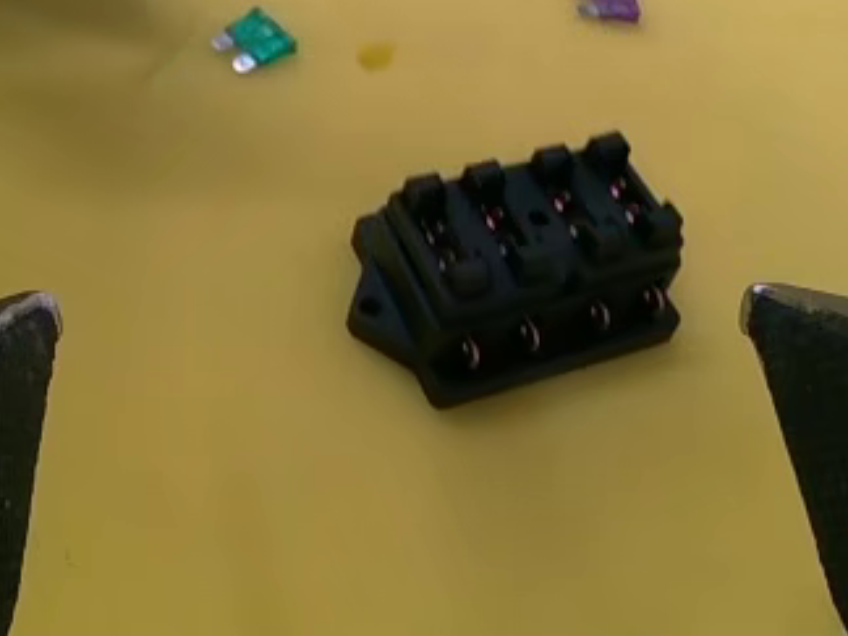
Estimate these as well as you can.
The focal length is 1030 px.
- Roughly where is the green fuse relative to the camera, in millimetres? Use x forward, y left, z up for the axes and give x, y, z.
= (287, 17, 55)
